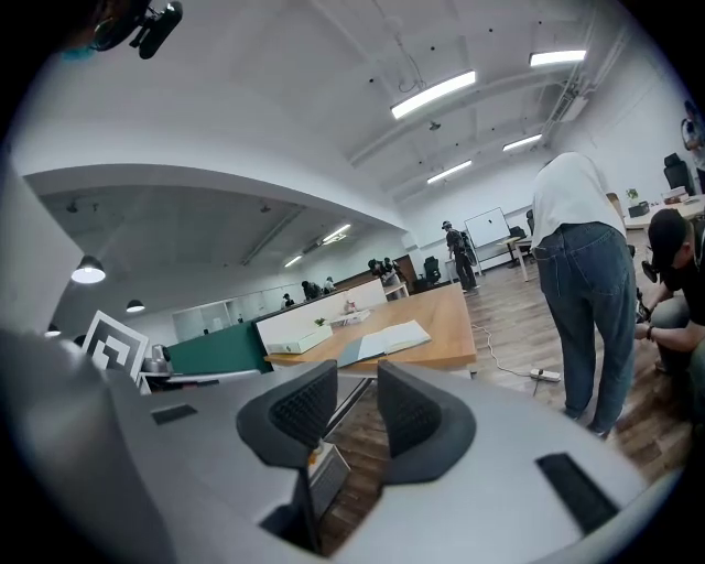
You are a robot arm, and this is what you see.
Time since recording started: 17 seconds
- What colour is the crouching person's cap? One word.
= Black
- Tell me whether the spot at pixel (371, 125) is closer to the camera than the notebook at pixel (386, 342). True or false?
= False.
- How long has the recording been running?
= 17 seconds
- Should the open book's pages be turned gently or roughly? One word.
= Gently
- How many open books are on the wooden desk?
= Just one
